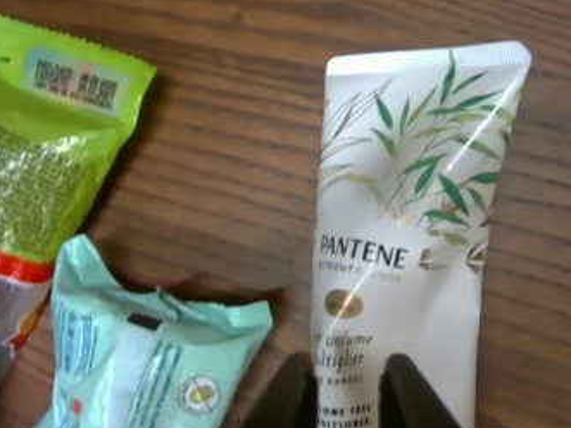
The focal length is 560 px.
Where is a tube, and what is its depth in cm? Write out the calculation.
Position in the image: (421, 102)
Opposite edges: (314, 258), (480, 271)
Size in the image = √((480 - 314)² + (271 - 258)²) = 167 px
True size ≈ 5.1 cm
Distance from the camera = focal length × true size / size in the image = 560 × 5.1 / 167 = 17.1 cm
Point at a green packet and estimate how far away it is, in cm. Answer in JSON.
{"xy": [152, 351], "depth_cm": 17.2}
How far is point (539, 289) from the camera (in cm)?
19.9
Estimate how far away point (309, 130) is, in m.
0.211
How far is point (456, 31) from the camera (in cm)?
20.7
